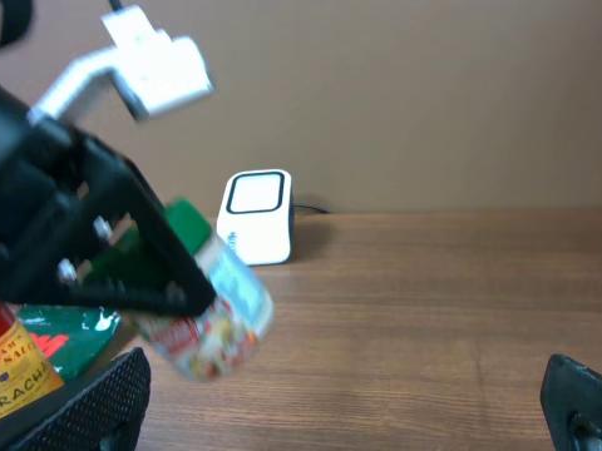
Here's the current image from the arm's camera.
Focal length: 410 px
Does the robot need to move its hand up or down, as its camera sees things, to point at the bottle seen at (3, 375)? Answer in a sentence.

Shift down.

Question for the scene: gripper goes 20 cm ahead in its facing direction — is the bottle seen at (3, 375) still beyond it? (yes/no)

No

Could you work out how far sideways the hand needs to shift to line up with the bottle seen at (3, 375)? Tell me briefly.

Probably 19.3 cm to the left.

